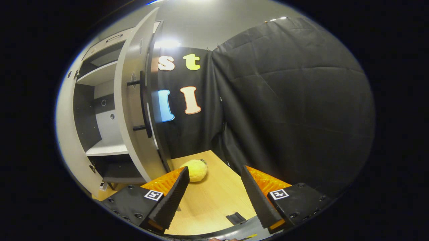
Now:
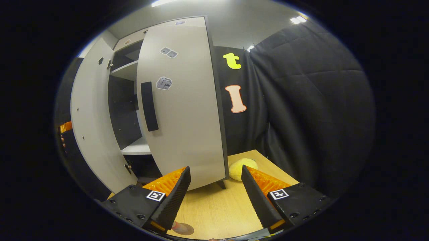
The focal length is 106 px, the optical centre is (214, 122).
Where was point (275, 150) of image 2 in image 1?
[233, 151]
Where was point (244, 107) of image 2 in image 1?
[198, 108]
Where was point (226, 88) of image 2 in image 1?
[181, 90]
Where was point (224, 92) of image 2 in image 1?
[178, 94]
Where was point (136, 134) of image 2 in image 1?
[97, 137]
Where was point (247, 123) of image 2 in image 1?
[203, 123]
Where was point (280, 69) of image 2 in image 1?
[237, 70]
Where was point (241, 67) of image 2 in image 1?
[200, 68]
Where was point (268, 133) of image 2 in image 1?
[224, 134]
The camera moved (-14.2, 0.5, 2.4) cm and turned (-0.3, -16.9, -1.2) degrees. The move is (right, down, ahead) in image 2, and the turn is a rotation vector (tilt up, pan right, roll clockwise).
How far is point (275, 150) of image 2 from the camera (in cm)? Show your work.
Match in image 1: (233, 151)
Lens distortion: too large to triangulate
Estimated depth ~ 91.6 cm
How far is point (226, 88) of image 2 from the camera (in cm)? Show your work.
Match in image 1: (181, 90)
Lens distortion: too large to triangulate
Estimated depth ~ 97.7 cm
